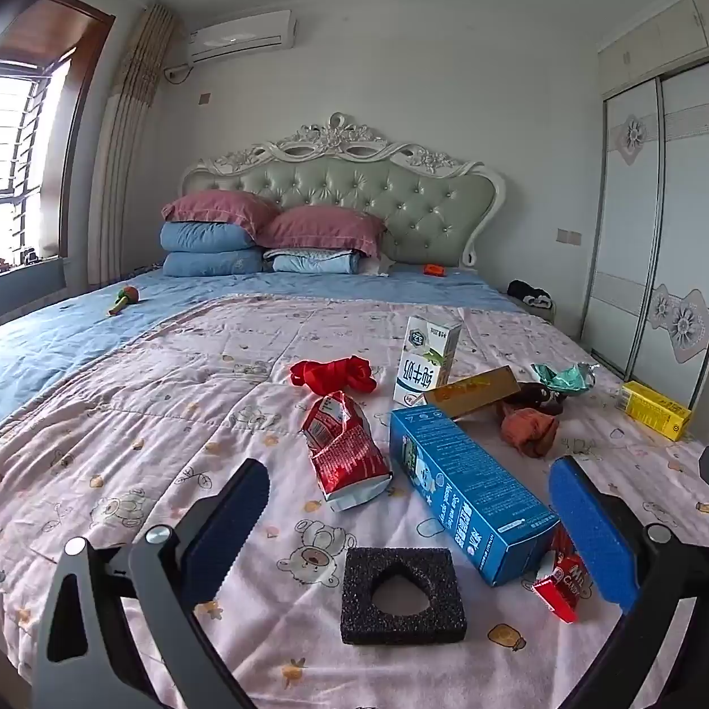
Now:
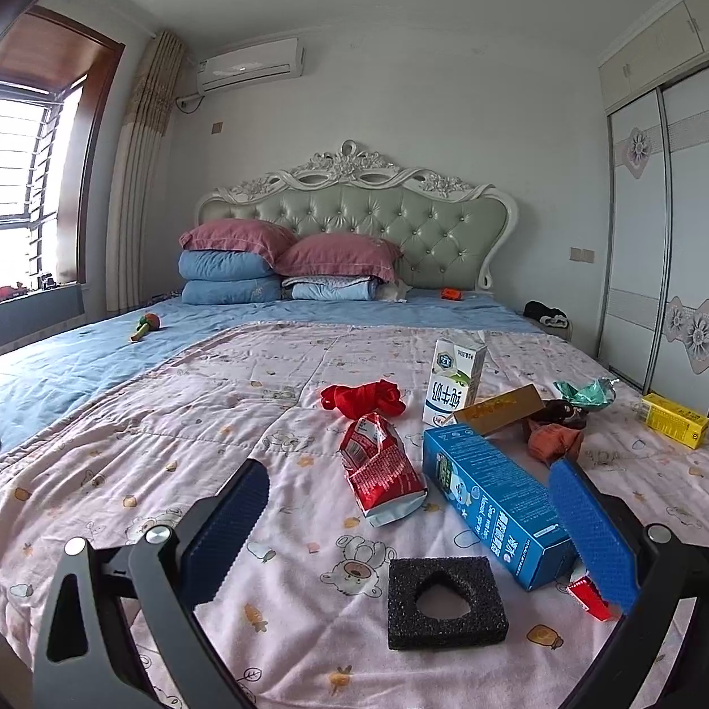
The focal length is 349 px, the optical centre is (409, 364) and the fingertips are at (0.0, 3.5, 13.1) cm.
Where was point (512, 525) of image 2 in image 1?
[476, 518]
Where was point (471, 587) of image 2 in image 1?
[431, 581]
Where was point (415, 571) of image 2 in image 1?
[373, 562]
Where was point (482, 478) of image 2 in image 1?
[448, 465]
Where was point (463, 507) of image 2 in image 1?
[427, 493]
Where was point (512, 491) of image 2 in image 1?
[478, 480]
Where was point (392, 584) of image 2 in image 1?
[347, 575]
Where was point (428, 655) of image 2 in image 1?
[383, 651]
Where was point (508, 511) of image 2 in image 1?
[473, 503]
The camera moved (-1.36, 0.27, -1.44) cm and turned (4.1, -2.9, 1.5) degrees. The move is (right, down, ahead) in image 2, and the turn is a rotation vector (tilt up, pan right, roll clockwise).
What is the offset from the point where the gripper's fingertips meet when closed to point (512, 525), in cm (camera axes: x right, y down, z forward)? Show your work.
Same point in image 1: (476, 518)
Lens distortion: too large to triangulate
Depth ≈ 20.7 cm
Right of the camera ≈ 6.8 cm
Down from the camera ≈ 10.7 cm
Offset = (right, down, depth) − fingertips = (6.8, 10.7, 20.7) − (0.0, 3.5, 13.1) = (6.8, 7.2, 7.6) cm
Between the fingers? no
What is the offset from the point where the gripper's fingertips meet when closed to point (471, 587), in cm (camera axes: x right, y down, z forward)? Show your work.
Same point in image 1: (431, 581)
Lens distortion: too large to triangulate
Depth ≈ 18.2 cm
Right of the camera ≈ 3.9 cm
Down from the camera ≈ 13.9 cm
Offset = (right, down, depth) − fingertips = (3.9, 13.9, 18.2) − (0.0, 3.5, 13.1) = (3.9, 10.4, 5.1) cm
Between the fingers? no
